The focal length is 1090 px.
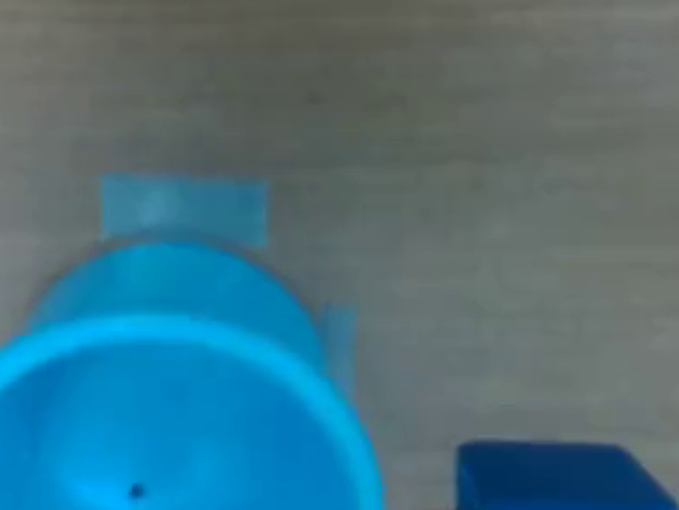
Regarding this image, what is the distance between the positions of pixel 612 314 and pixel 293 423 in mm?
94

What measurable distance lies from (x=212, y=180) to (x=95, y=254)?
3.7cm

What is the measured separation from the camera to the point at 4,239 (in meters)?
0.288

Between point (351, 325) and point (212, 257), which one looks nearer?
point (212, 257)

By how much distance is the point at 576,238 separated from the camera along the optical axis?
0.982 feet

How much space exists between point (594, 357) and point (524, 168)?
6.1 cm

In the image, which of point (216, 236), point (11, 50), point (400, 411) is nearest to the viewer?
point (11, 50)

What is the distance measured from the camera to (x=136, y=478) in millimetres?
309

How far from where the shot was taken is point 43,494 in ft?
0.971

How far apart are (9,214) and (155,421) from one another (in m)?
0.070

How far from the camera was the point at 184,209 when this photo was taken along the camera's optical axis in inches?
11.36

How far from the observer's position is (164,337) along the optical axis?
0.220 m

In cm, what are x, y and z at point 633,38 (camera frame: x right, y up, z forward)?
(7.6, 5.6, 28.2)

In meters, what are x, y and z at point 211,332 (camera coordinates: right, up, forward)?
(-0.026, -0.016, 0.220)

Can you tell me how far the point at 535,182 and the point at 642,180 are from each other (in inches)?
1.14

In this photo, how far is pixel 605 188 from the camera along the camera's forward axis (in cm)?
29.5

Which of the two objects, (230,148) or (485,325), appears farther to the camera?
(485,325)

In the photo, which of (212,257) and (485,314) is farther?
(485,314)

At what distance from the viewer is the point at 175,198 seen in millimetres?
287

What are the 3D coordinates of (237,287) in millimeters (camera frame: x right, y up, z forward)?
(-25, -8, 263)

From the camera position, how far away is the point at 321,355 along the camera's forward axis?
28.0 centimetres

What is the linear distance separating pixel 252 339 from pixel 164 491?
0.346ft

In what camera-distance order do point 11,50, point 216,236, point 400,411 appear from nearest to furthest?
point 11,50
point 216,236
point 400,411
